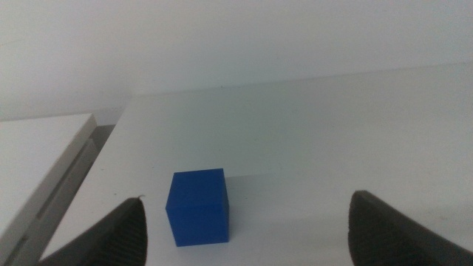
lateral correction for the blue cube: left
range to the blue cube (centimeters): 29
